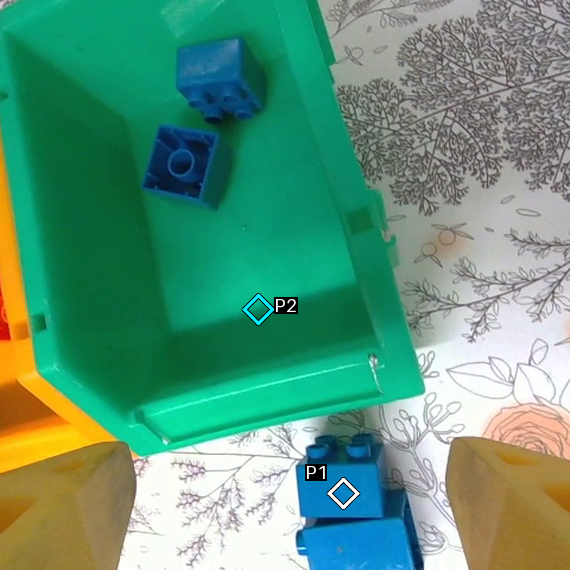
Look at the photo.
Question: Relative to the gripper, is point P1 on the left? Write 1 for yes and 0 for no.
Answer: 0

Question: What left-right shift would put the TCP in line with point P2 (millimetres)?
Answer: left 13 millimeters

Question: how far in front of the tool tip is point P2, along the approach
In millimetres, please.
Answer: about 122 millimeters

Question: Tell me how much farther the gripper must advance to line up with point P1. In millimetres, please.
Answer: about 52 millimeters

